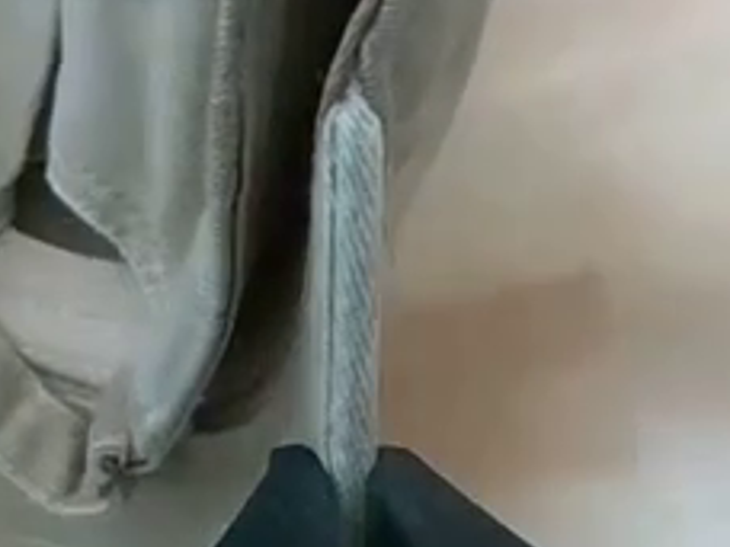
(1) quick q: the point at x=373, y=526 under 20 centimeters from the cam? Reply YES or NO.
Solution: YES
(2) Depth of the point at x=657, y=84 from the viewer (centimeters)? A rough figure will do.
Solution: approximately 22 centimeters
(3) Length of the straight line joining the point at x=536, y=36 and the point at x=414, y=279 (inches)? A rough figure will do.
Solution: approximately 2 inches
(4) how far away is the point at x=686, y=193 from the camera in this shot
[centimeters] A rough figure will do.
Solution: approximately 22 centimeters
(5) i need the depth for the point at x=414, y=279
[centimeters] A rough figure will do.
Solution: approximately 23 centimeters
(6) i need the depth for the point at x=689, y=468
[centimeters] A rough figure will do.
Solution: approximately 22 centimeters
